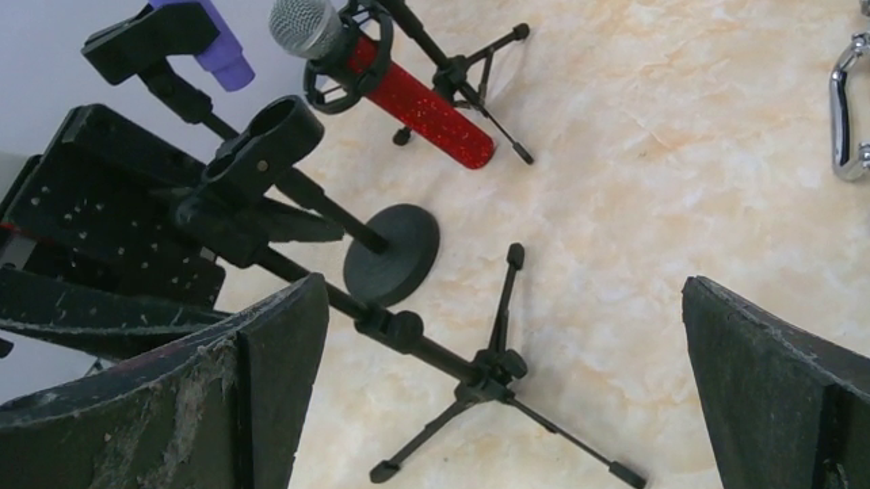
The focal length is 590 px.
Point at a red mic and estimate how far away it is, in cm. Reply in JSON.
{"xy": [319, 37], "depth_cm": 42.7}
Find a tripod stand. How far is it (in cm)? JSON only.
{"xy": [218, 216], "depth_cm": 25.8}
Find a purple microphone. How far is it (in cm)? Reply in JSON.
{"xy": [222, 57], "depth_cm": 39.6}
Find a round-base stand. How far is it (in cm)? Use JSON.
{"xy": [386, 274], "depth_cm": 54.9}
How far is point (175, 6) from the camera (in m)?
0.366
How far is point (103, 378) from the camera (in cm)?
8.5
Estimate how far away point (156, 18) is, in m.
0.364
